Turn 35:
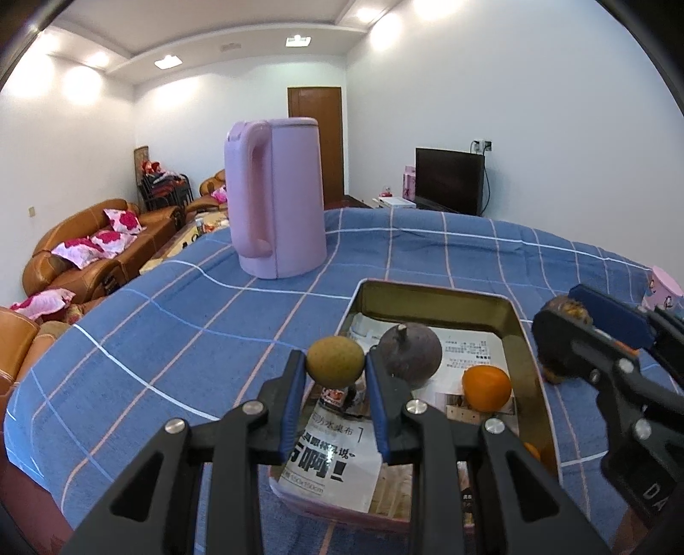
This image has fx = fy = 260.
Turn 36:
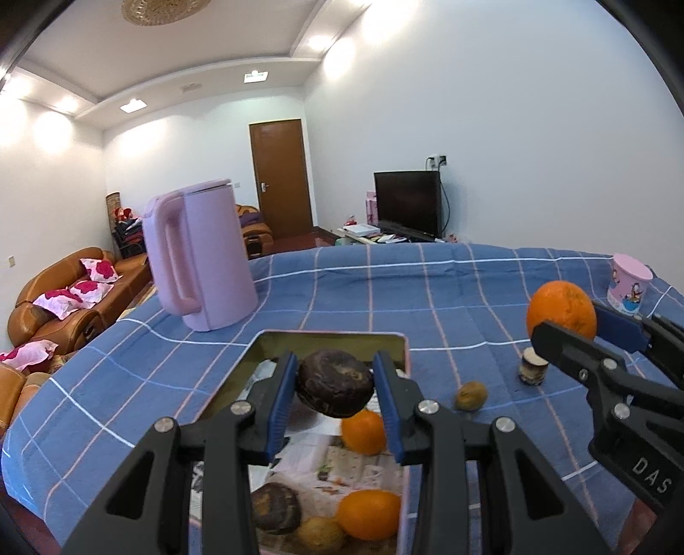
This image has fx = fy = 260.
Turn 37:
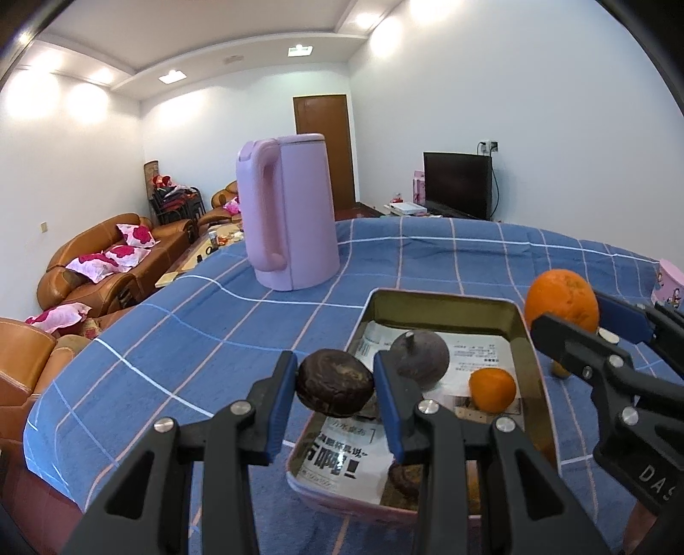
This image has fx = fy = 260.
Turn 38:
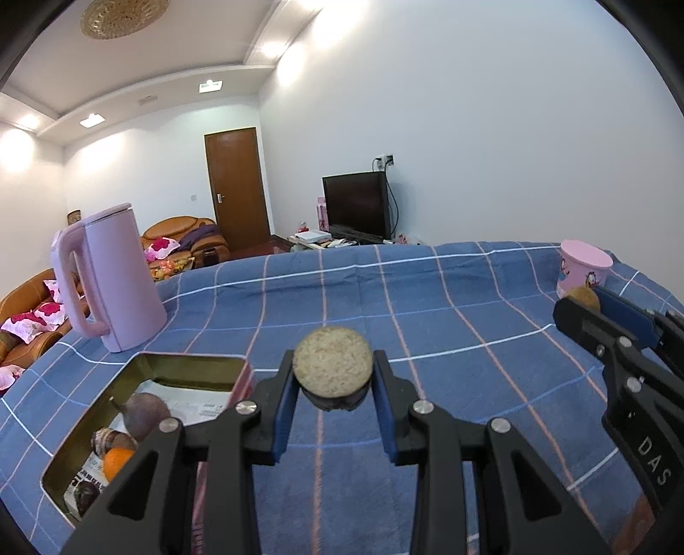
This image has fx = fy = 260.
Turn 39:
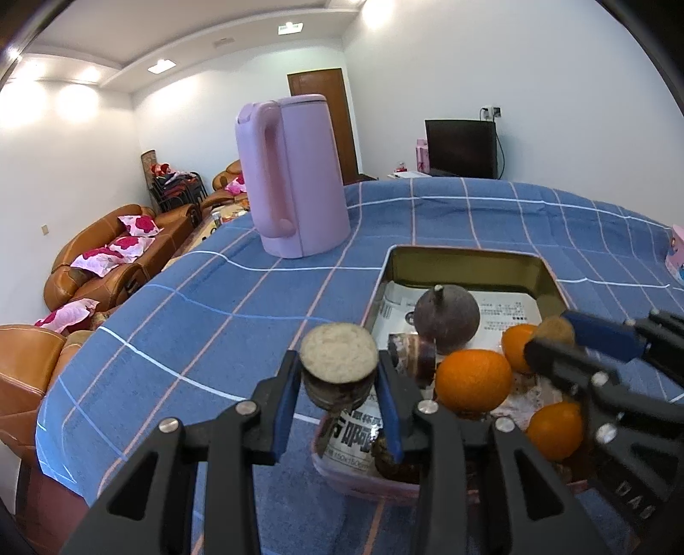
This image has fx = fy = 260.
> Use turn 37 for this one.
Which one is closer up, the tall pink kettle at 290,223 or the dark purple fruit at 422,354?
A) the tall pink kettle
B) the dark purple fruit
B) the dark purple fruit
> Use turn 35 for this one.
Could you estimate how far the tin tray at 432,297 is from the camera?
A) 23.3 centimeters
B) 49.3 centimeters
A) 23.3 centimeters
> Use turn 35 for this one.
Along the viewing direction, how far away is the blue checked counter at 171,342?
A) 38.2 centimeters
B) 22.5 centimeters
B) 22.5 centimeters
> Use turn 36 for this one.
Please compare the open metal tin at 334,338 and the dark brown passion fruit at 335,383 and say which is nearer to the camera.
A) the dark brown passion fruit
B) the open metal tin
A) the dark brown passion fruit
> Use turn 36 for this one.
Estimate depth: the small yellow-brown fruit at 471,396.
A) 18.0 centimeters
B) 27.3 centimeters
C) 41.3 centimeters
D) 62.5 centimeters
A) 18.0 centimeters
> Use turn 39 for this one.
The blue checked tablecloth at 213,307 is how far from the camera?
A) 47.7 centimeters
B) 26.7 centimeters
B) 26.7 centimeters
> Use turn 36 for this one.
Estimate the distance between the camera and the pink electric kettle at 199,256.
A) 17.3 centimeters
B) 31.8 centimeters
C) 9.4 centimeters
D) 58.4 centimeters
B) 31.8 centimeters
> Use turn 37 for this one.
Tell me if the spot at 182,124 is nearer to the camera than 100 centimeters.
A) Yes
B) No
B) No
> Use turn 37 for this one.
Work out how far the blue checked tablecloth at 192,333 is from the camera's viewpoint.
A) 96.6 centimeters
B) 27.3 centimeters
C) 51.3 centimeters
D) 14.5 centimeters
B) 27.3 centimeters
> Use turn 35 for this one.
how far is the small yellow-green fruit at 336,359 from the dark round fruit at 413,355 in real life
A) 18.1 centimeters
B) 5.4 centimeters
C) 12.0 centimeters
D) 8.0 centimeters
D) 8.0 centimeters
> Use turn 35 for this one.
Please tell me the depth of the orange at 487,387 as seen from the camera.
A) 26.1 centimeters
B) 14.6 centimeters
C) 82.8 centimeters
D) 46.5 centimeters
B) 14.6 centimeters
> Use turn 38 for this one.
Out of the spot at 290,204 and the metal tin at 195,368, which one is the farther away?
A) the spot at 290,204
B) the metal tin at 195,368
A) the spot at 290,204
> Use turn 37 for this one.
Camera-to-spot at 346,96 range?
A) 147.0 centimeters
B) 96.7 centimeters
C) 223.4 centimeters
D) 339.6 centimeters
D) 339.6 centimeters
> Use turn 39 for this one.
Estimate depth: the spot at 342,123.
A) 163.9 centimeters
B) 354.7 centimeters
B) 354.7 centimeters
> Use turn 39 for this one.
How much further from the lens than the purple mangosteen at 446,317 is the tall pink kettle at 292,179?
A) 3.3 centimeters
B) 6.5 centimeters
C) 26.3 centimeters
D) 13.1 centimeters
D) 13.1 centimeters
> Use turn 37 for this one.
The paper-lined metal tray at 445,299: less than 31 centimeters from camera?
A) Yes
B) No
A) Yes
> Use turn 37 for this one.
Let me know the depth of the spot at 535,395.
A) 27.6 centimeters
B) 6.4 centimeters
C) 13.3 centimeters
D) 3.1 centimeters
C) 13.3 centimeters
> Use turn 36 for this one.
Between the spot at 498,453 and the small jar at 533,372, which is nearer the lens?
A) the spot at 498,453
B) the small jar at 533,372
A) the spot at 498,453
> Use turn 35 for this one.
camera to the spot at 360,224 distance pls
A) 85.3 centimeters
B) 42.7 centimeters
B) 42.7 centimeters
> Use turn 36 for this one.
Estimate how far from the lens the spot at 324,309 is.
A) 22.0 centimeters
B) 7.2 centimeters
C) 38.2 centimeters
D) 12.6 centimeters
C) 38.2 centimeters
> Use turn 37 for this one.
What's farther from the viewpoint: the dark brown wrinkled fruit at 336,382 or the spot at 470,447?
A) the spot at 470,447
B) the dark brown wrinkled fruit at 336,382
B) the dark brown wrinkled fruit at 336,382
